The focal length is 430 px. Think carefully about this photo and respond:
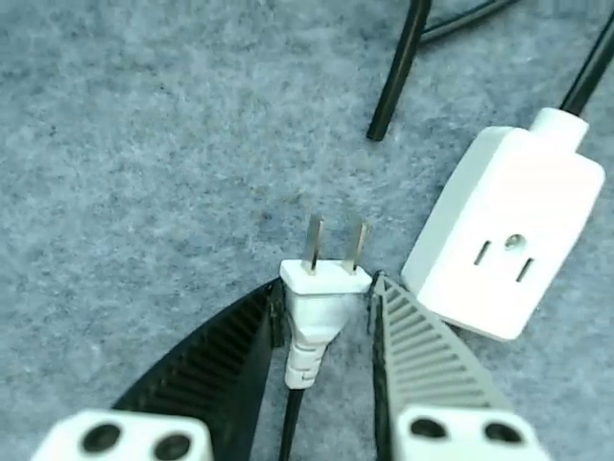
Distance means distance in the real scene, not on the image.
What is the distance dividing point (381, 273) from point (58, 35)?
0.354 feet

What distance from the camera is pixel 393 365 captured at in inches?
3.61

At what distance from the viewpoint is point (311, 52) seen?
0.112 m

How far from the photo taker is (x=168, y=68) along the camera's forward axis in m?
0.114

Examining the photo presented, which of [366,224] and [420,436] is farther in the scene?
[366,224]

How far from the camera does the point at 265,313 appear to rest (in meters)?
0.113

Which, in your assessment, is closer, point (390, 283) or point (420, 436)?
point (420, 436)

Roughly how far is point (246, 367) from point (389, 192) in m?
0.060

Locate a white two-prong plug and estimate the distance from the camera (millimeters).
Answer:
(320,305), 118 millimeters

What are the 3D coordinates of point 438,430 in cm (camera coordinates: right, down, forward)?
(2.3, 3.5, 7.6)

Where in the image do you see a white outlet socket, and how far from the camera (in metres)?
(499, 236), 0.105 metres

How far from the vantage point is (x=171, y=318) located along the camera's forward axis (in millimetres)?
132

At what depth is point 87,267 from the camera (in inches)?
5.06

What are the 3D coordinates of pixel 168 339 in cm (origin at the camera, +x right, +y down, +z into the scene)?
(-4.3, 3.3, 13.4)

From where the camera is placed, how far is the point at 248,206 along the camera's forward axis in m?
0.122

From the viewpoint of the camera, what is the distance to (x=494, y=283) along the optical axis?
10.9 cm

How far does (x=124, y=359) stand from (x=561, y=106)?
0.470 ft

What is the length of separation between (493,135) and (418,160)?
1.9 centimetres

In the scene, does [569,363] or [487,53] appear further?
[569,363]
